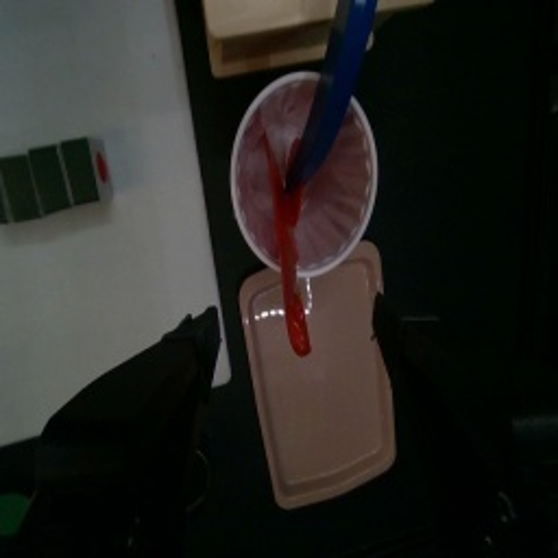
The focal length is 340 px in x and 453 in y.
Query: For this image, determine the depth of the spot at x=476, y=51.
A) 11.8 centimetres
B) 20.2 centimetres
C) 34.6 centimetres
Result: C
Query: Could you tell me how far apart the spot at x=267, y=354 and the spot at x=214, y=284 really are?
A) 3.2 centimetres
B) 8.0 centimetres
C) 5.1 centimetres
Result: B
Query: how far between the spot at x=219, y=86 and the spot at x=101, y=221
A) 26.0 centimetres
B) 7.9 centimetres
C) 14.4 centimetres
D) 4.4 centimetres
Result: C
